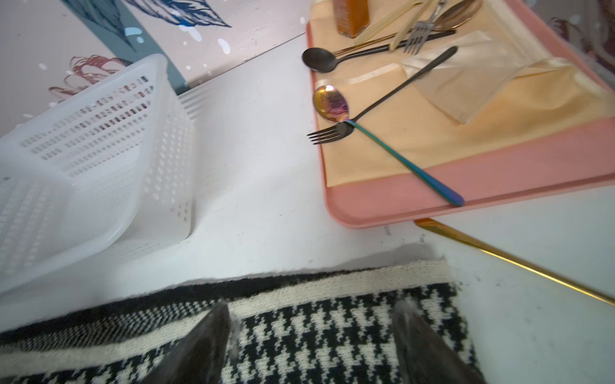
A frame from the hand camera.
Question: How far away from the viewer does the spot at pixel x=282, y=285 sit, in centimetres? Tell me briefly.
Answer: The range from the camera to the spot at pixel x=282, y=285 is 21.9cm.

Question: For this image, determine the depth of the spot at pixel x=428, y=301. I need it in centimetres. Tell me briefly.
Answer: The camera sees the spot at pixel x=428, y=301 at a depth of 17.6cm.

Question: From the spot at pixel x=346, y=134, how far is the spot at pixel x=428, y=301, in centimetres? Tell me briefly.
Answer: Straight-line distance, the spot at pixel x=346, y=134 to the spot at pixel x=428, y=301: 18.2cm.

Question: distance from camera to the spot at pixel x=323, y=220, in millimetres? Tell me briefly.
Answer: The spot at pixel x=323, y=220 sits 239mm from the camera.

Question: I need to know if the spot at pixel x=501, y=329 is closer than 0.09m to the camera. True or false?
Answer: False.

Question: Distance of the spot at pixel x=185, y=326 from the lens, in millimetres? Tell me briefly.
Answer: From where the picture was taken, the spot at pixel x=185, y=326 is about 227mm away.

